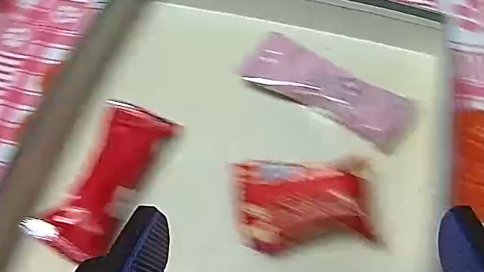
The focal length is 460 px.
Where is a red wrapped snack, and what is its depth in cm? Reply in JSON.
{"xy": [303, 202], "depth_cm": 20.8}
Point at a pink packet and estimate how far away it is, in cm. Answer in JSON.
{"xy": [330, 93], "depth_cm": 25.2}
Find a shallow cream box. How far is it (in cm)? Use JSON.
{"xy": [436, 183], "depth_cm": 21.9}
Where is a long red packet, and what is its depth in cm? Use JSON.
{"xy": [103, 180], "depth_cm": 20.6}
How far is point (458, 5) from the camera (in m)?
0.329
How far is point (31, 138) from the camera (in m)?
0.210
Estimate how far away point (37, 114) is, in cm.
21.3
